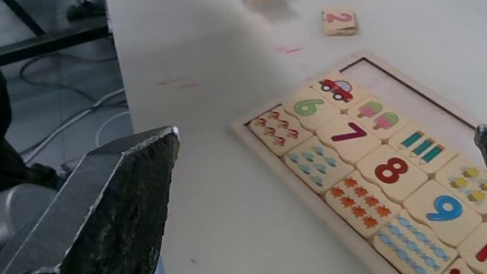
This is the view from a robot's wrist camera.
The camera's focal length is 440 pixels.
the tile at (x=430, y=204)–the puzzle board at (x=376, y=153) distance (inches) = 2
